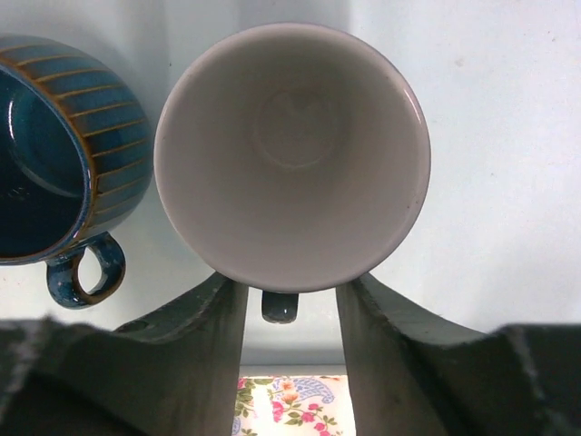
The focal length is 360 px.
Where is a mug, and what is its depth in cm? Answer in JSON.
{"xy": [47, 218], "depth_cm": 15.7}
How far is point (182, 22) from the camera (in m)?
0.154
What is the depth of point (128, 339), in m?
0.043
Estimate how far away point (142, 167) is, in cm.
14.5
